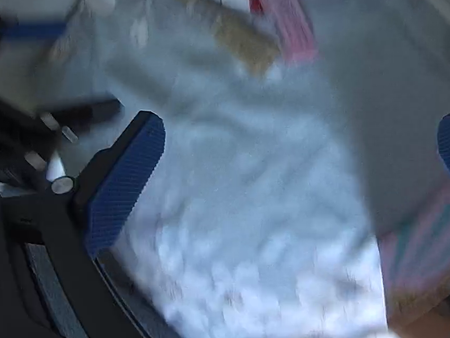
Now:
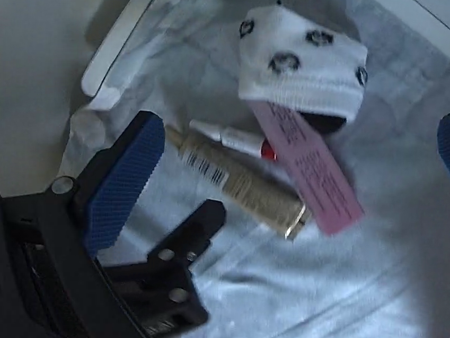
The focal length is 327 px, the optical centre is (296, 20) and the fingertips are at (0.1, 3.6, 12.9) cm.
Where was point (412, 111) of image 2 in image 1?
out of view
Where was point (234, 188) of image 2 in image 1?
[222, 34]
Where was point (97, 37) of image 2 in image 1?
out of view
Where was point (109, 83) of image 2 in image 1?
out of view
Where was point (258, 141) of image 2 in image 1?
out of view
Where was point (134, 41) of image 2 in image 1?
out of view
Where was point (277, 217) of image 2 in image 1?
[253, 59]
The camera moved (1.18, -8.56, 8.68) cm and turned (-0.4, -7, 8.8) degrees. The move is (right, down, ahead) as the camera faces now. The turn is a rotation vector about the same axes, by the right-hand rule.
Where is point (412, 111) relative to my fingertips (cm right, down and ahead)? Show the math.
Same point in image 1: out of view, so can't triangulate
Depth by eye ~ 15.7 cm
Right of the camera ~ 6.0 cm
Down from the camera ~ 4.7 cm
From the fingertips = (right, down, depth) - fingertips = (6.0, 4.7, 15.7) - (0.1, 3.6, 12.9) = (5.9, 1.1, 2.8) cm
Between the fingers? no
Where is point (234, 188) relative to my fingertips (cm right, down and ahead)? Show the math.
Same point in image 1: (222, 34)
Lens distortion: too large to triangulate
Depth by eye ~ 15.7 cm
Right of the camera ~ -3.4 cm
Down from the camera ~ 9.0 cm
From the fingertips = (right, down, depth) - fingertips = (-3.4, 9.0, 15.7) - (0.1, 3.6, 12.9) = (-3.5, 5.4, 2.8) cm
Between the fingers? no
